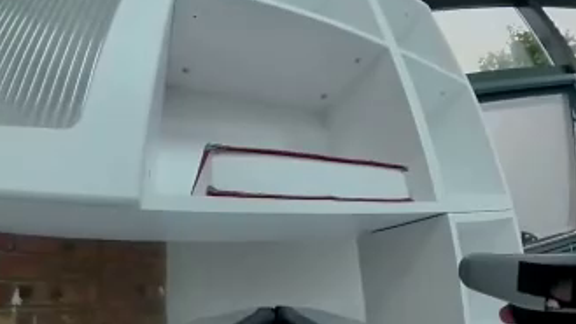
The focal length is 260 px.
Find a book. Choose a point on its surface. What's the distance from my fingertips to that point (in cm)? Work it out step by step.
Where the fingertips would meet: at (293, 299), depth ≈ 11.0 cm
Book: at (303, 172), depth ≈ 28.8 cm
Forward = object depth - fingertip depth = 28.8 - 11.0 = 17.8 cm
Right of the fingertips ≈ 2.4 cm
Down from the fingertips ≈ -6.0 cm
Straight-line distance = √(forward² + right² + down²) = √(17.8² + 2.4² + (-6.0)²) = 18.9 cm
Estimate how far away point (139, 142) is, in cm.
21.1
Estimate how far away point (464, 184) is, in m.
0.594
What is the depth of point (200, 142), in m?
0.530
